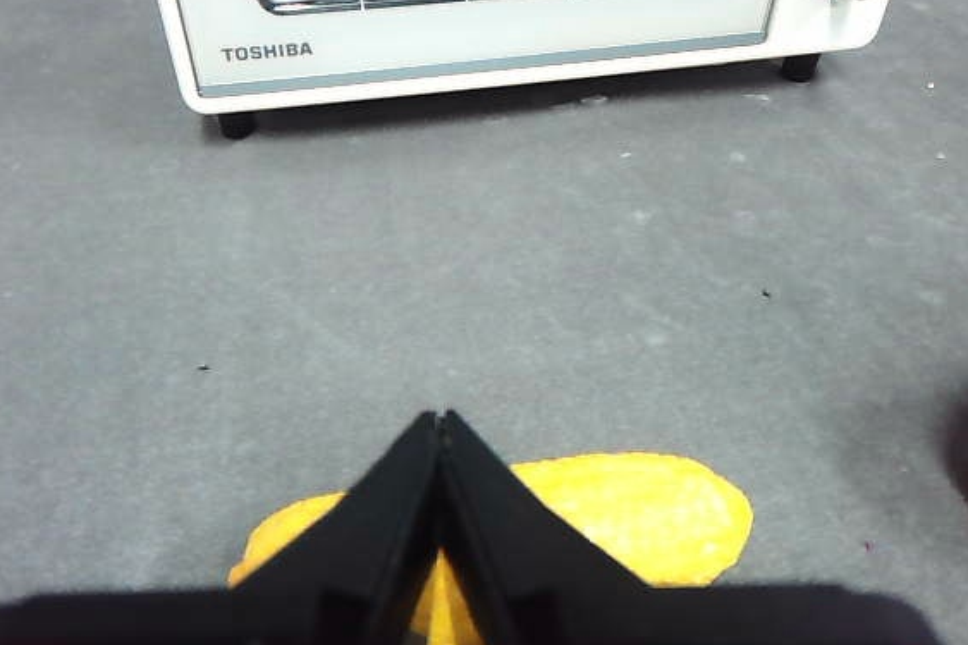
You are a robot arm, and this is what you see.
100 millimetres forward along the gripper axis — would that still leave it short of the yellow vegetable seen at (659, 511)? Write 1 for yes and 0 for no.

0

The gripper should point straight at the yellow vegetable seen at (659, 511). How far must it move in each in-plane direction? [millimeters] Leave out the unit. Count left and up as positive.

-54, -52

